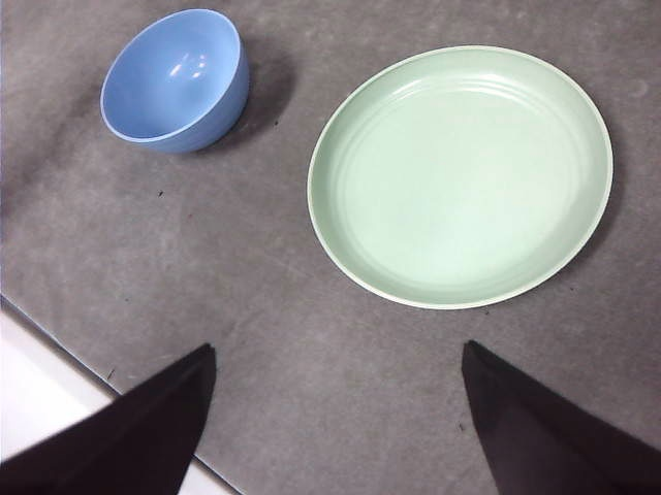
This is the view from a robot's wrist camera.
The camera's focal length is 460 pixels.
the point at (217, 163) further than 300 mm from cam
A. No
B. Yes
B. Yes
the point at (121, 441) further than 56 mm from cam
A. Yes
B. No
A. Yes
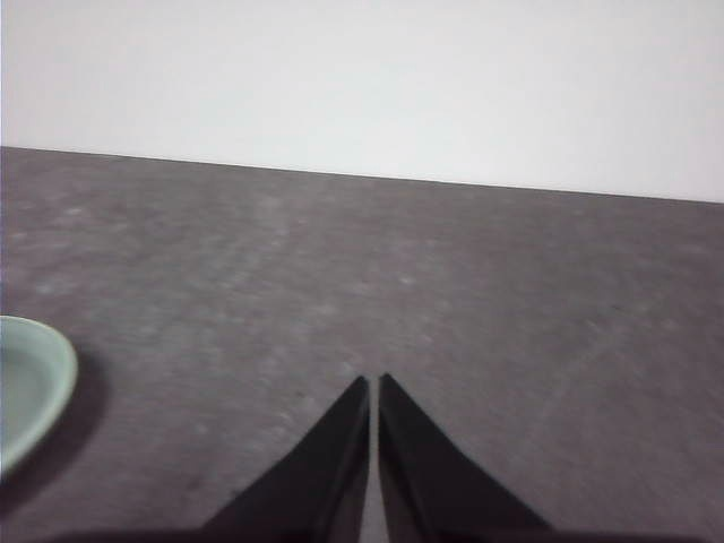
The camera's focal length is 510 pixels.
the point at (113, 333) further than 790 mm from cam
A. Yes
B. No
B. No
the point at (290, 346) further than 160 mm from cam
A. Yes
B. No
A. Yes
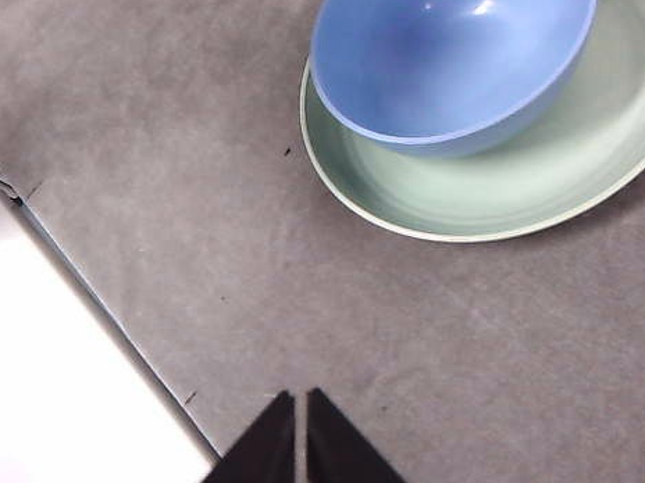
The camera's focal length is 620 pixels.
the point at (232, 31) further than 300 mm from cam
A. No
B. Yes
B. Yes
the point at (17, 482) further than 810 mm from cam
A. No
B. Yes
A. No
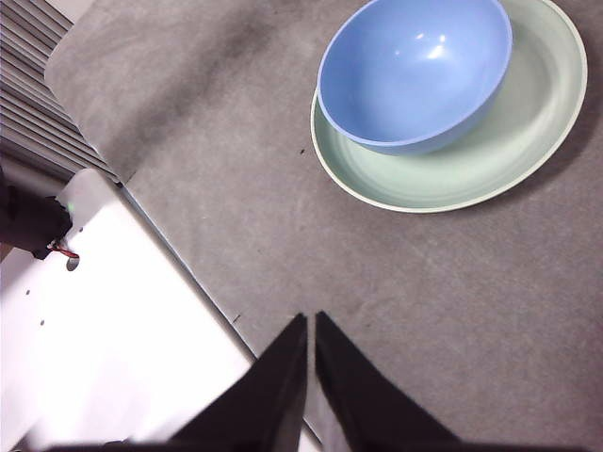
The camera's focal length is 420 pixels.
the point at (529, 311) further than 450 mm from cam
A. No
B. Yes
A. No
the point at (358, 379) further than 40 mm from cam
A. No
B. Yes
B. Yes
